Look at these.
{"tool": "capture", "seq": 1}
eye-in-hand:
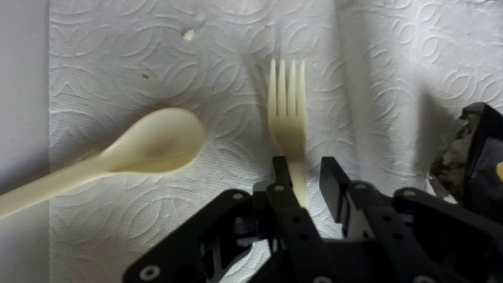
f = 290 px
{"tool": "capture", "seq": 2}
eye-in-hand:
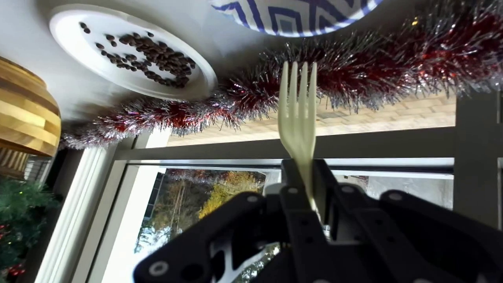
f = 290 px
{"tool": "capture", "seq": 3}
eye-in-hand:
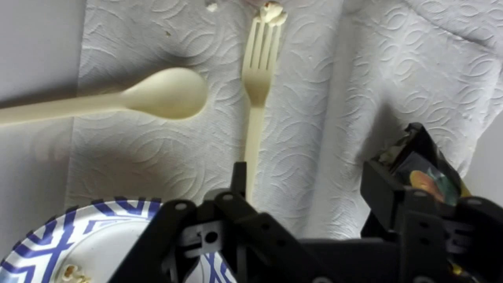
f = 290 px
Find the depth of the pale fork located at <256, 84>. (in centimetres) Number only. 22
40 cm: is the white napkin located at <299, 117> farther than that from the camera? No.
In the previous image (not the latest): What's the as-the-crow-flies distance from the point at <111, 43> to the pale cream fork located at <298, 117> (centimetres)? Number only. 34
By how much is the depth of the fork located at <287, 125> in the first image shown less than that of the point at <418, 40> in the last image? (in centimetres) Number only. 7
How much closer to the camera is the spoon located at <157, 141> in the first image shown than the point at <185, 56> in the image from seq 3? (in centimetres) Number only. 4
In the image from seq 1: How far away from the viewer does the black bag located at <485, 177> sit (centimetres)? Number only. 16
